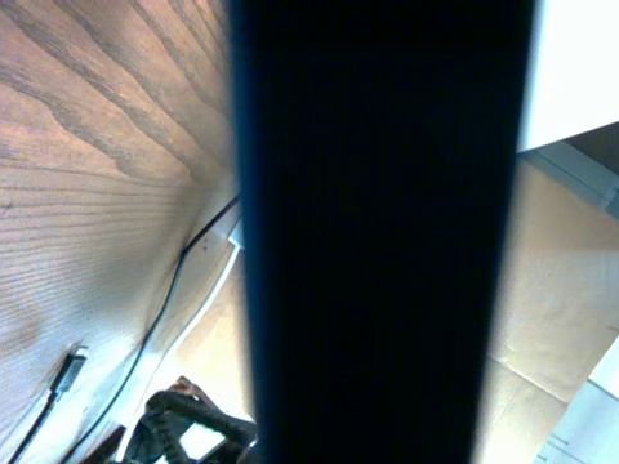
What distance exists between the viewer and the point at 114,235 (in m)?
0.240

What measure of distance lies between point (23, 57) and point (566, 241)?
1037 mm

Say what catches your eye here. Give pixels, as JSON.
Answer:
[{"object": "cable", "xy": [169, 295]}, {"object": "phone", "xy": [375, 232]}]

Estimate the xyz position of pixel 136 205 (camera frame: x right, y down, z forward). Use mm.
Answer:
(-95, -15, 243)

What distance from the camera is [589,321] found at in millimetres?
911

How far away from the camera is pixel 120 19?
0.471 ft

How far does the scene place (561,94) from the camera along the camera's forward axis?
610mm

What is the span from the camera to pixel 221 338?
980mm

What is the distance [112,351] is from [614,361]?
3.593m

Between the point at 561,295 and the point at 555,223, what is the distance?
170 millimetres

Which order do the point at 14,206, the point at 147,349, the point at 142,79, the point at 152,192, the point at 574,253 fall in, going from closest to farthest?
the point at 14,206
the point at 142,79
the point at 152,192
the point at 147,349
the point at 574,253

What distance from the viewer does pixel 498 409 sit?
94.7cm

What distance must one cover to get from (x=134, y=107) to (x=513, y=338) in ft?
3.218

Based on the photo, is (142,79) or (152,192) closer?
(142,79)

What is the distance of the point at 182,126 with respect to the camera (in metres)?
0.234

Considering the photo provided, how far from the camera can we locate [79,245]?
0.693 feet

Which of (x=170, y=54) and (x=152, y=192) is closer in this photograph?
(x=170, y=54)

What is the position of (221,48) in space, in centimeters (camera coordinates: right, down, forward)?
(-4.5, -9.4, 22.0)
